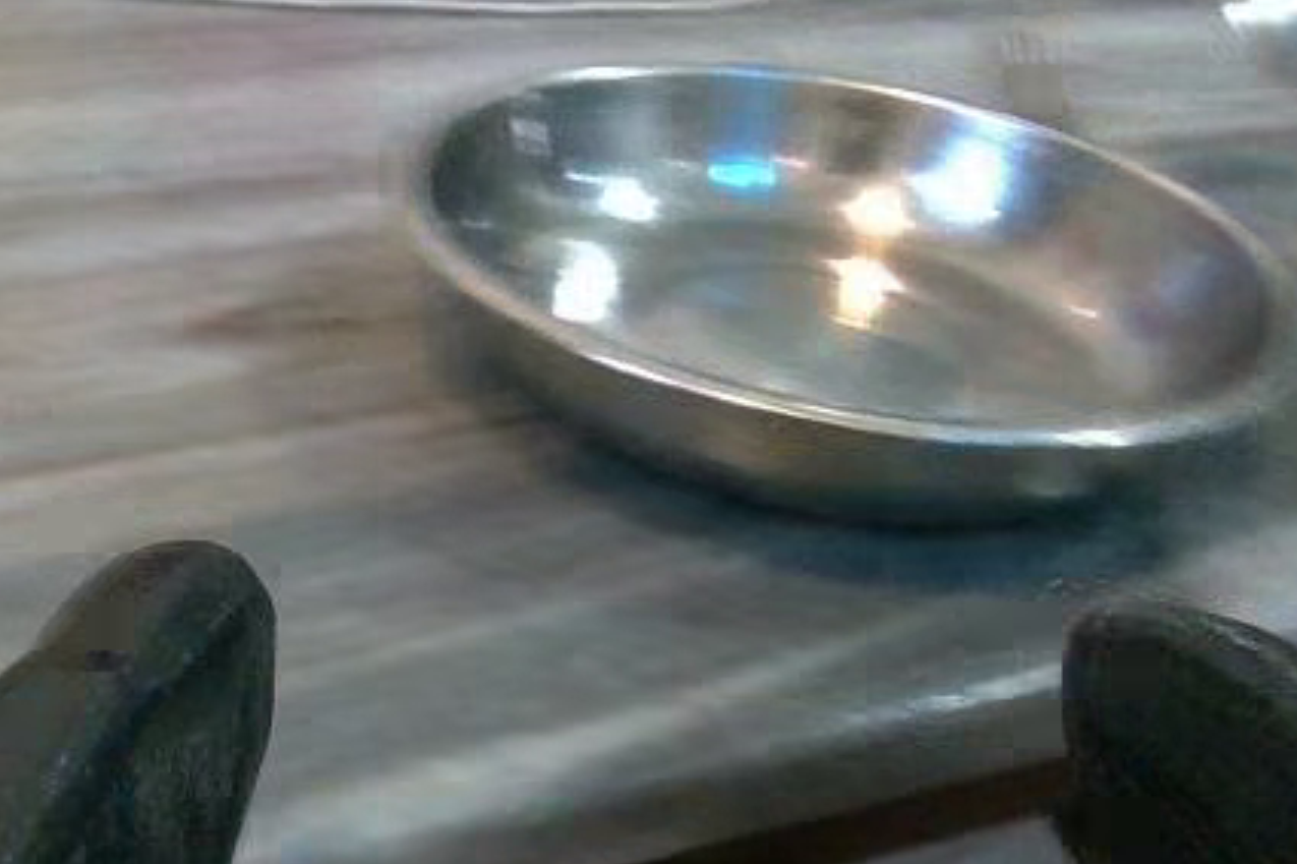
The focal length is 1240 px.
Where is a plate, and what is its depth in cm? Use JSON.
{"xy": [849, 248], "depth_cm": 26.3}
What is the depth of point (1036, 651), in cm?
17.4
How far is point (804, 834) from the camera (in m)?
0.166
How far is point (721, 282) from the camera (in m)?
0.249
